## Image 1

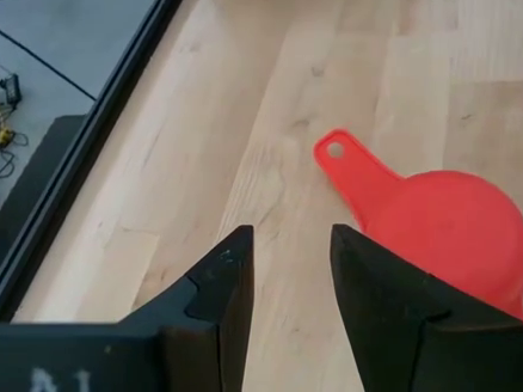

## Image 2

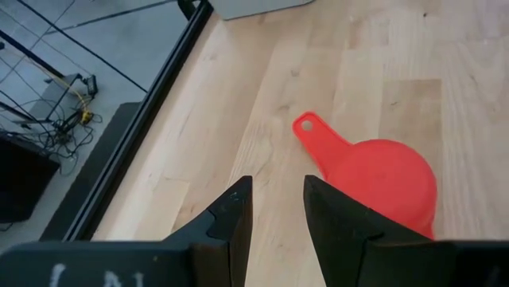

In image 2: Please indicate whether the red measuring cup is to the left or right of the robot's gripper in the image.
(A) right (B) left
A
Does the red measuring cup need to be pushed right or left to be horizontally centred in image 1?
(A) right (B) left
B
